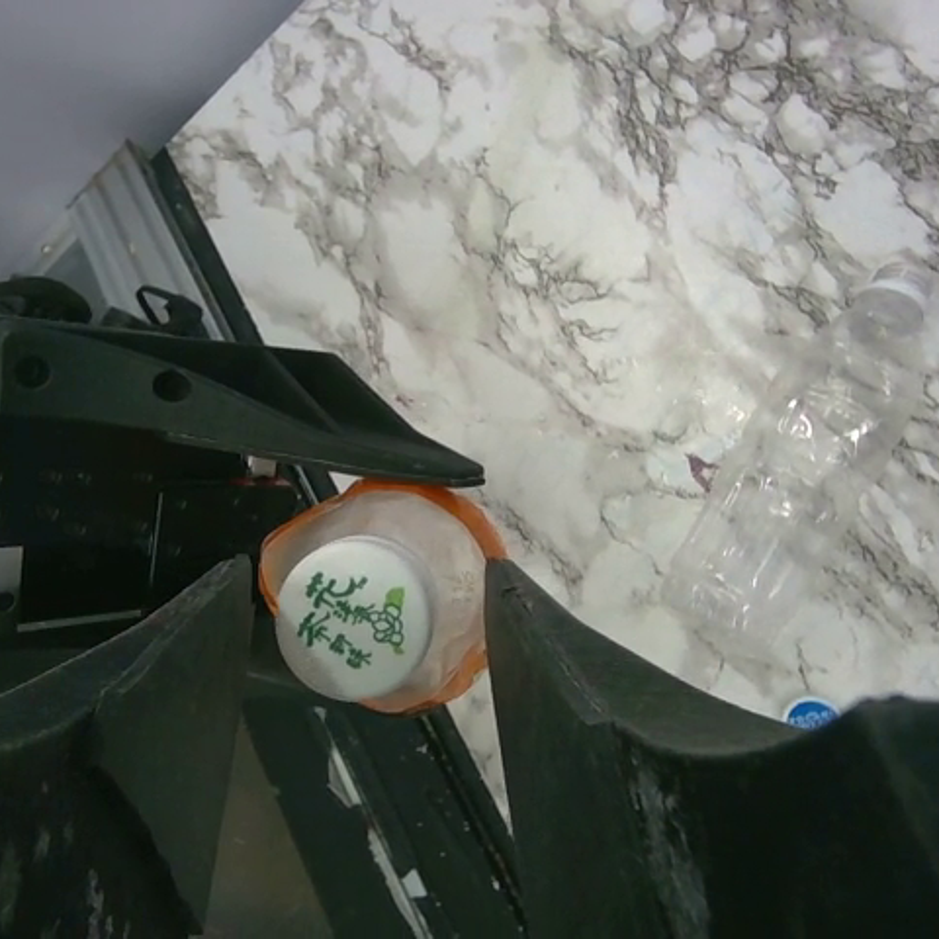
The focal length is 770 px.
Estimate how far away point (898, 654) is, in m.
0.379
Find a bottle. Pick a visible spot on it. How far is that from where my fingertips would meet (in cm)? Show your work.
Where the fingertips would meet: at (365, 575), depth ≈ 14.9 cm
Bottle: at (822, 435), depth ≈ 41.0 cm
Ahead = object depth - fingertip depth = 41.0 - 14.9 = 26.1 cm
Right of the fingertips ≈ 23.6 cm
Down from the fingertips ≈ -4.1 cm
Total distance = √(ahead² + right² + down²) = √(26.1² + 23.6² + (-4.1)²) = 35.4 cm
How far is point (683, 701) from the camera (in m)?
0.077
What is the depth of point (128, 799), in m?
0.079
